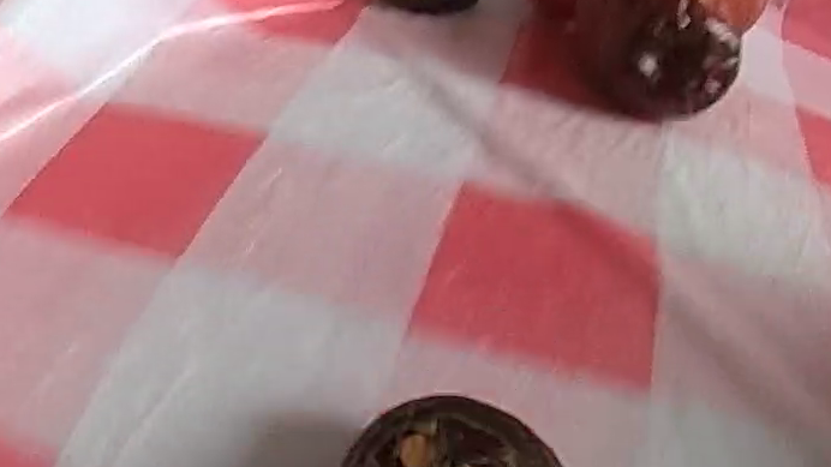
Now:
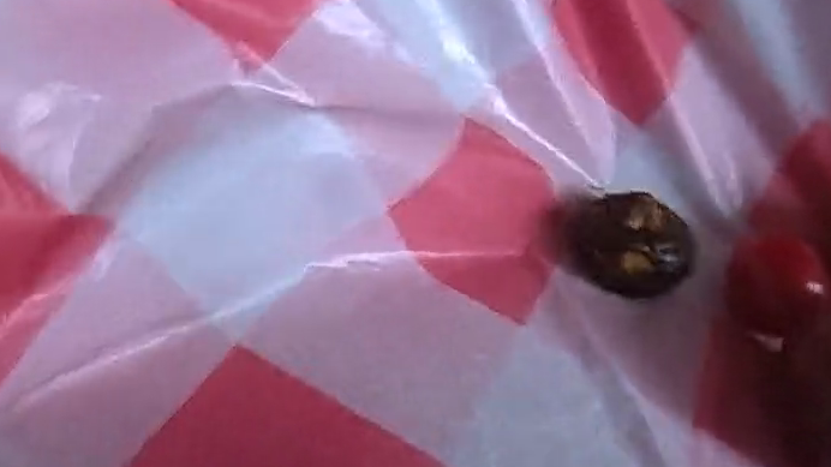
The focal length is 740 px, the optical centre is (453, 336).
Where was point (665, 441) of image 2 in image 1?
[468, 98]
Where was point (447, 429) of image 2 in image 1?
[271, 114]
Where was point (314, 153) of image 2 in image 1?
out of view
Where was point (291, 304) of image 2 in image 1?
[144, 69]
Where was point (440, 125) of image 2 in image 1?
out of view
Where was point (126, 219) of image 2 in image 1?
[0, 16]
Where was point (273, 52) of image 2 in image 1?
out of view
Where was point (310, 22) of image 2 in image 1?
out of view
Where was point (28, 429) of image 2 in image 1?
out of view
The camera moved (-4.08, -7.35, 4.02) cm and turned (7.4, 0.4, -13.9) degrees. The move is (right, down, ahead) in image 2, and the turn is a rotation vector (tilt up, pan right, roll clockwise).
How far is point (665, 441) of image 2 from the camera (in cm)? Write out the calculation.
Same point in image 1: (468, 98)
Lens distortion: too large to triangulate
Estimated depth ≈ 19.9 cm
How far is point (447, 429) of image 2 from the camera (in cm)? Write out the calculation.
Same point in image 1: (271, 114)
Lens distortion: too large to triangulate
Estimated depth ≈ 17.9 cm
